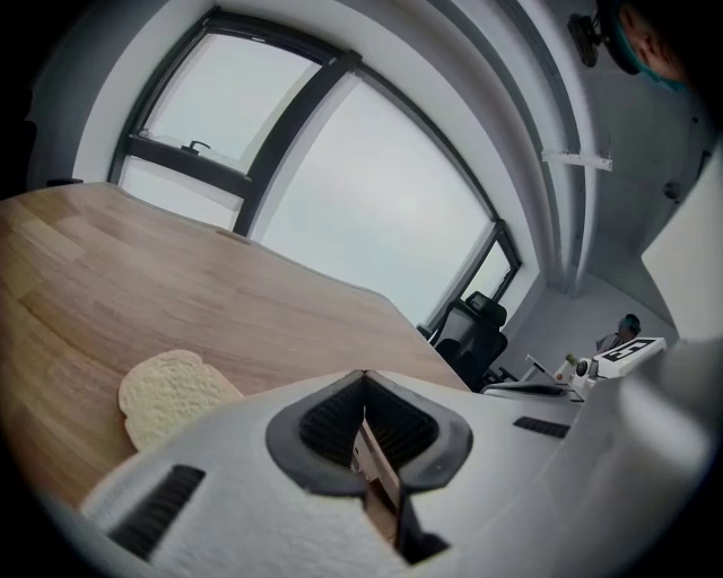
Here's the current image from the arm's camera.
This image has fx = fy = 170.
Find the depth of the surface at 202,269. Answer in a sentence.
Measured from the camera, the surface at 202,269 is 26.3 cm away.
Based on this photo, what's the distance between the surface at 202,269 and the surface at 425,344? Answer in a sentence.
The surface at 202,269 and the surface at 425,344 are 63.7 cm apart.
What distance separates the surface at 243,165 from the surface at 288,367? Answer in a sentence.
The 3D distance between the surface at 243,165 and the surface at 288,367 comes to 96.9 cm.
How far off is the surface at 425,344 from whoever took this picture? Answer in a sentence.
The surface at 425,344 lies at roughly 53.8 cm from the camera.
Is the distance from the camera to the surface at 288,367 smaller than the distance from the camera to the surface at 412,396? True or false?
False
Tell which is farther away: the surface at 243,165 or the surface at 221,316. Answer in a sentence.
Comparing the surface at 243,165 with the surface at 221,316, the object at greater depth is the surface at 243,165.
